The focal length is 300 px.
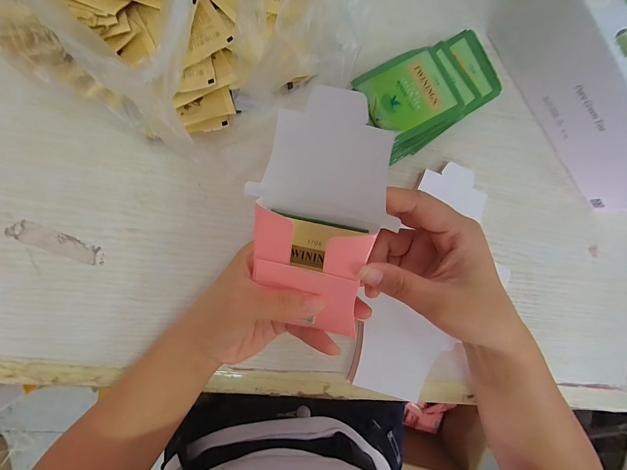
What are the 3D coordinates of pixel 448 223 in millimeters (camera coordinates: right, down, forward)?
(79, -7, 175)

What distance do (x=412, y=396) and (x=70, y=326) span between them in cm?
30.2

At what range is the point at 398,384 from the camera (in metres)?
0.274

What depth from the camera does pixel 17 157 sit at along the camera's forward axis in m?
0.240

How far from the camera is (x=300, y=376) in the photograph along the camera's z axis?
270 mm

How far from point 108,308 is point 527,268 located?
15.41 inches

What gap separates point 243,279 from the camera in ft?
0.640

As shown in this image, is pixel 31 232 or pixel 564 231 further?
pixel 564 231

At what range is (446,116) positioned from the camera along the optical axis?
0.254 metres

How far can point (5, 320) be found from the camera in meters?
0.242

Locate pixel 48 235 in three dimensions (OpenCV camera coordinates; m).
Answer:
(-0.215, 0.001, 0.242)

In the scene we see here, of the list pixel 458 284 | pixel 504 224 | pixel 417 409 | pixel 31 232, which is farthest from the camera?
pixel 417 409

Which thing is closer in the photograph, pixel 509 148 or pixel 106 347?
pixel 106 347

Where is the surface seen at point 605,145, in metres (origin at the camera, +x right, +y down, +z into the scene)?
(0.256, -0.079, 0.260)

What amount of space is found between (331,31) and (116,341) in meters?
0.289

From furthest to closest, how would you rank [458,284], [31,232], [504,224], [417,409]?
[417,409] → [504,224] → [31,232] → [458,284]

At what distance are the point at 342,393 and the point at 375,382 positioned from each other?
32mm

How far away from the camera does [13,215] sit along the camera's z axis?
0.238 meters

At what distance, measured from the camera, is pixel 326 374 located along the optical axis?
0.274 m

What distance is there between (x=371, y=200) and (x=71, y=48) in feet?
0.586

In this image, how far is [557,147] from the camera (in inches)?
11.81

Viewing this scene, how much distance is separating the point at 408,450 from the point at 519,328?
1.245 meters

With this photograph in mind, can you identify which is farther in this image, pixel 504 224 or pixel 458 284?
pixel 504 224
